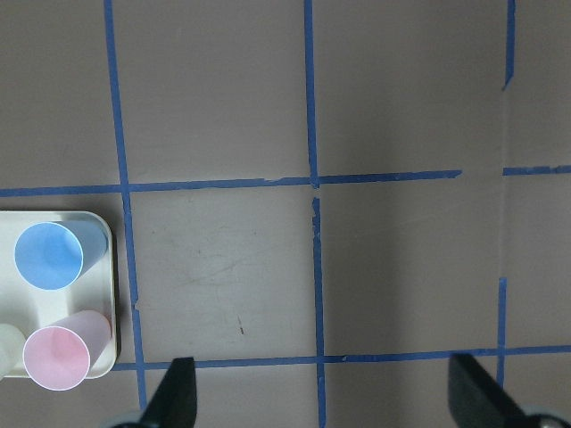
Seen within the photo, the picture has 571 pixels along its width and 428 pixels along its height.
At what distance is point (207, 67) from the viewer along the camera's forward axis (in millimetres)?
505

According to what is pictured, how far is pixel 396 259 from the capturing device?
536mm

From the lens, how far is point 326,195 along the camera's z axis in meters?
0.525

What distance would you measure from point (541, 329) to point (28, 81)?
0.728 meters

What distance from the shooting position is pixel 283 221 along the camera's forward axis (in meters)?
0.529

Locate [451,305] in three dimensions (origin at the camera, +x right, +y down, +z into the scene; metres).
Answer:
(0.215, 0.118, 0.544)

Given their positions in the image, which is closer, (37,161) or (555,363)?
(37,161)

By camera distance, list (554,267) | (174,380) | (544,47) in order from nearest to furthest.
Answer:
1. (174,380)
2. (544,47)
3. (554,267)

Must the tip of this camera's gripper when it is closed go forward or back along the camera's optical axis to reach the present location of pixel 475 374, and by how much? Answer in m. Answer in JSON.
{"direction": "back", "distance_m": 0.033}

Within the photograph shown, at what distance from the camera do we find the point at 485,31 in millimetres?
499

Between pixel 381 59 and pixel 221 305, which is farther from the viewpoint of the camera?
pixel 221 305

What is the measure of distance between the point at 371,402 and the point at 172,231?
0.352m

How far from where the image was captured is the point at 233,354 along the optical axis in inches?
21.76

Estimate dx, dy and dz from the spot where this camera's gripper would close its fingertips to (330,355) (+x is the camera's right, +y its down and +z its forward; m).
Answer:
(0.044, 0.129, 0.392)

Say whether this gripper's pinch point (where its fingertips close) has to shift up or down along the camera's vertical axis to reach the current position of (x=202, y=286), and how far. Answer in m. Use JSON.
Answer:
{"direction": "down", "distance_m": 0.035}

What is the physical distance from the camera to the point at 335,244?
0.533 metres

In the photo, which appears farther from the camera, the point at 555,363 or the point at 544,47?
the point at 555,363

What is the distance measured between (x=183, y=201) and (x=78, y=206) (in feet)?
0.441

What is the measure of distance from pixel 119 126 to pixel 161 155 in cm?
6.2

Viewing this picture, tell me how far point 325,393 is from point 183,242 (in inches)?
10.95

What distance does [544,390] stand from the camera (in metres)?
0.560

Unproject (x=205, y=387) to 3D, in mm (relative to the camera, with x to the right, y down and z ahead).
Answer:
(-111, 232, 558)

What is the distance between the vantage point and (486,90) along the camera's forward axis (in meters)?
0.508

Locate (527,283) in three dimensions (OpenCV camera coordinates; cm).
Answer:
(31.3, 8.8, 54.0)

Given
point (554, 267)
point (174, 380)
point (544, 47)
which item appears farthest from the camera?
point (554, 267)

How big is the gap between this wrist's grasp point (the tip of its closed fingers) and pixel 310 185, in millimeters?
376

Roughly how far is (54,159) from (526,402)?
70.1 centimetres
